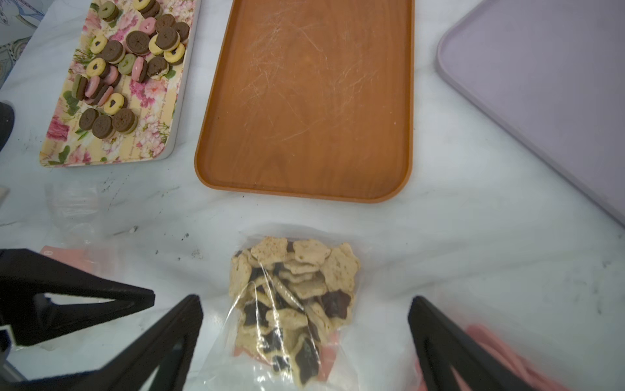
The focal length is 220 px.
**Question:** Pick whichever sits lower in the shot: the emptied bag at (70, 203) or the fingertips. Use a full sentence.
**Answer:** In the shot, the fingertips appear lower than the emptied bag at (70, 203).

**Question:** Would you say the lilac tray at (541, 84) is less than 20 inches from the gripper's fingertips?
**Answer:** yes

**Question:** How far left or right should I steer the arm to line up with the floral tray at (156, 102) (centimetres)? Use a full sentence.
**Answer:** To be in line with the floral tray at (156, 102), the fingertips should slide 20.3 centimetres to the left.

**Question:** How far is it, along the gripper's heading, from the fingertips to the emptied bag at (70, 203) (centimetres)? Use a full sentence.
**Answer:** Measured along the approach axis, the fingertips are short of the emptied bag at (70, 203) by 18.1 centimetres.

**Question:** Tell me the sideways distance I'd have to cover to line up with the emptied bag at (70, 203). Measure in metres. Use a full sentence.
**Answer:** The arm's lateral step to align the jaws with the emptied bag at (70, 203) is 0.308 metres to the left.

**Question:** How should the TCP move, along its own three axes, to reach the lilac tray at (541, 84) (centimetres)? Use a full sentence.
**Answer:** You'd move 20.4 centimetres to the right, 7.7 centimetres up and 14.6 centimetres forward.

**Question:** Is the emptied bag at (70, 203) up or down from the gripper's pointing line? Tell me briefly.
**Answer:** The gripper should go down.

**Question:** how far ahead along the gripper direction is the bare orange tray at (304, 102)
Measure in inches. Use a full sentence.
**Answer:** Only counting the approach direction, the bare orange tray at (304, 102) is forward of the fingertip plane by 7.5 inches.

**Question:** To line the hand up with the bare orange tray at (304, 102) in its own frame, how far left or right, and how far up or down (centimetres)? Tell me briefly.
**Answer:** You'd move 0.3 centimetres to the left and 5.9 centimetres up.

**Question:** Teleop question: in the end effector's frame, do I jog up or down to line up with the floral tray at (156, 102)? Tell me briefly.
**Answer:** You'd move up.

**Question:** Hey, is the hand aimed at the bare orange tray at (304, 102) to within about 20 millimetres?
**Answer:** no

